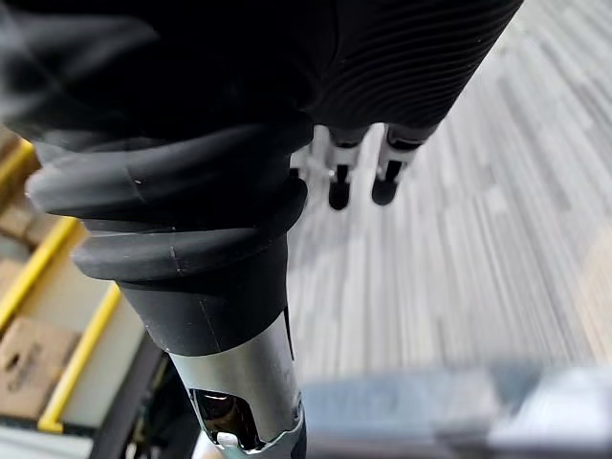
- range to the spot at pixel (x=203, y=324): 2.8in
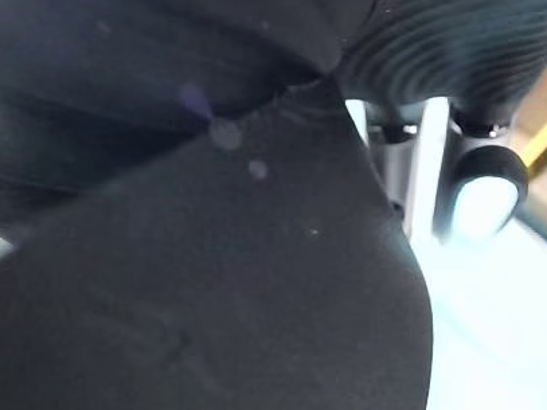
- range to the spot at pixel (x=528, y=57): 3.1in
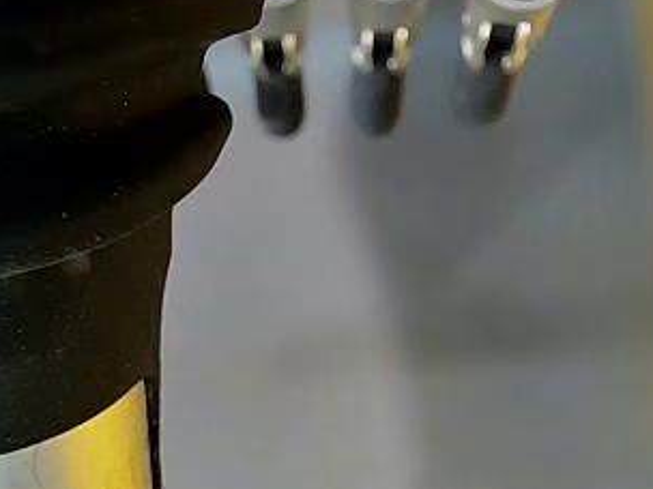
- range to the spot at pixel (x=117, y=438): 3.5in
